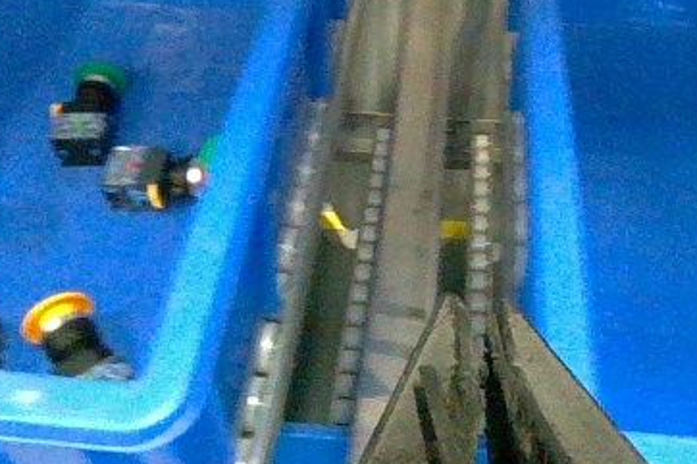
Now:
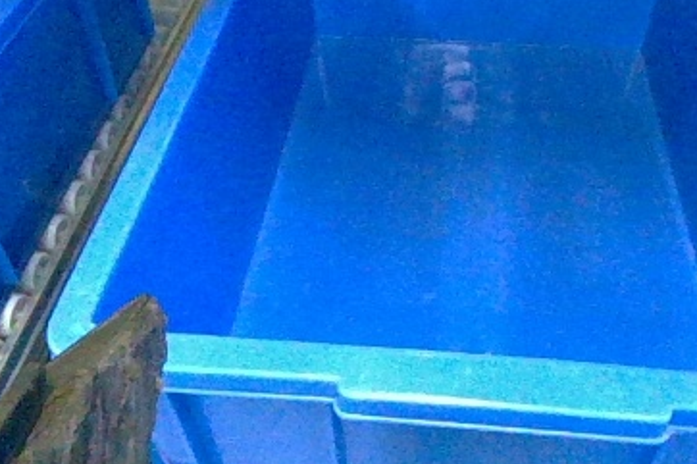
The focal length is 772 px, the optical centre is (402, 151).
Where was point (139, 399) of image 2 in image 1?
on the gripper
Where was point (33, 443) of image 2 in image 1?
on the gripper
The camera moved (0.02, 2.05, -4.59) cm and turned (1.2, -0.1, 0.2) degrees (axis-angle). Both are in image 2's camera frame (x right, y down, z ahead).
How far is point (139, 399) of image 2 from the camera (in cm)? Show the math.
Match in image 1: it moves with the camera, so can't triangulate
Estimated depth ≈ 9.2 cm
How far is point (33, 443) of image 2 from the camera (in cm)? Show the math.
Match in image 1: it moves with the camera, so can't triangulate
Estimated depth ≈ 7.2 cm
